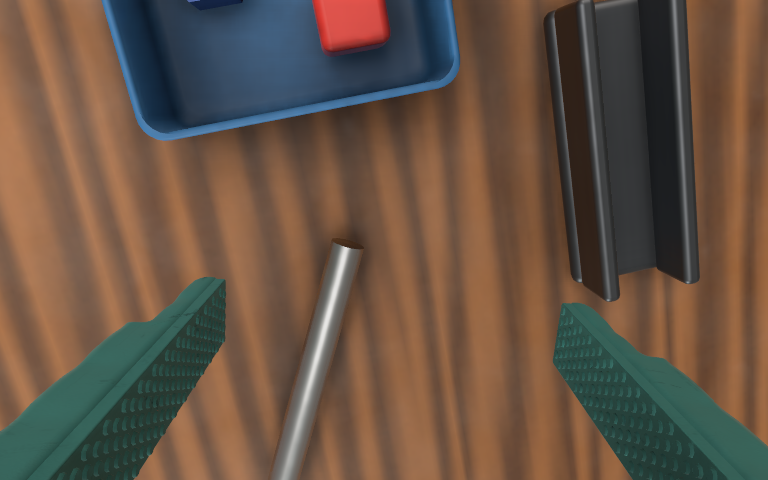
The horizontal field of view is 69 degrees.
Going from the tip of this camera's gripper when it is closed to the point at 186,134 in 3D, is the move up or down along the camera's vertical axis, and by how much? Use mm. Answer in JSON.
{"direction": "up", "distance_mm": 68}

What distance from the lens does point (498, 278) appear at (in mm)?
284

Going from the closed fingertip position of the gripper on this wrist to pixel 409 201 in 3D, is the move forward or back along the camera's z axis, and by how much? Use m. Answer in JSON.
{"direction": "forward", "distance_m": 0.064}

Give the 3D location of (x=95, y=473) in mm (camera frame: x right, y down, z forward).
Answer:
(-56, 45, 109)

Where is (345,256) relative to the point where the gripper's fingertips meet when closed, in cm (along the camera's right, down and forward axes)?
(-2.1, -2.2, 5.1)

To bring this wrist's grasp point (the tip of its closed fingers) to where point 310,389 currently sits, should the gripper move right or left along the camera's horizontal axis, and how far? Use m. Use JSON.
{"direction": "left", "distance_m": 0.038}

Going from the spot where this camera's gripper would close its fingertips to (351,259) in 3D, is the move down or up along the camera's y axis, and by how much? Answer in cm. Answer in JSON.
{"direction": "up", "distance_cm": 2.1}

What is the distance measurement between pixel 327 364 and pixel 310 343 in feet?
0.044

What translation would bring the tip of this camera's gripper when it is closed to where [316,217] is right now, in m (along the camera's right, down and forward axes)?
(-0.035, -0.040, 0.061)

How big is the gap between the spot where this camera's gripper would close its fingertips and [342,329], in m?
0.081

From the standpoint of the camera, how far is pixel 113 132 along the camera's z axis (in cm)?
24.9

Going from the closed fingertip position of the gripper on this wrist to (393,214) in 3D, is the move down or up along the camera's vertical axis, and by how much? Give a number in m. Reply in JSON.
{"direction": "up", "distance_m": 0.042}

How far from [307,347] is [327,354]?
10 mm

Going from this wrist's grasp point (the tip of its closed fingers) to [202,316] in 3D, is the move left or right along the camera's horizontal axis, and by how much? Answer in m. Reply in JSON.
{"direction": "left", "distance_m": 0.059}

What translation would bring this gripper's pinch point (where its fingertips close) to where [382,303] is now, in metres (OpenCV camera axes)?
(-0.004, 0.002, 0.075)

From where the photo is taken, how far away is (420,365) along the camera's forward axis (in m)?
0.291

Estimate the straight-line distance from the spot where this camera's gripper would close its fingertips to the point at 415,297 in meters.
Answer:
0.077

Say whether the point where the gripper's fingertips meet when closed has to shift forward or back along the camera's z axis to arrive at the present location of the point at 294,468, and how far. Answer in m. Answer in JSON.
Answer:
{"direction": "forward", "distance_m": 0.074}

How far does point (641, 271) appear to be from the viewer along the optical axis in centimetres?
29.1

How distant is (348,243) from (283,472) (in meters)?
0.119
